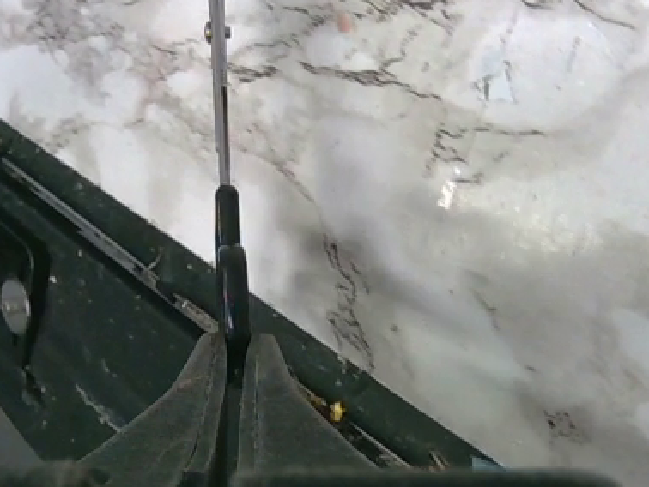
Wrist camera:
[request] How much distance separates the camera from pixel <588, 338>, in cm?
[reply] 15.6
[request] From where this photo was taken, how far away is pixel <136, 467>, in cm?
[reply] 7.7
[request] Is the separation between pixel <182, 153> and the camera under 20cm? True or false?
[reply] False
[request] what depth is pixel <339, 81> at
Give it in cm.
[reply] 19.2
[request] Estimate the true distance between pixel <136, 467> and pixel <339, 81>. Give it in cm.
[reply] 13.8
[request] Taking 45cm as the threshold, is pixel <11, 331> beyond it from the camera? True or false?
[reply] False
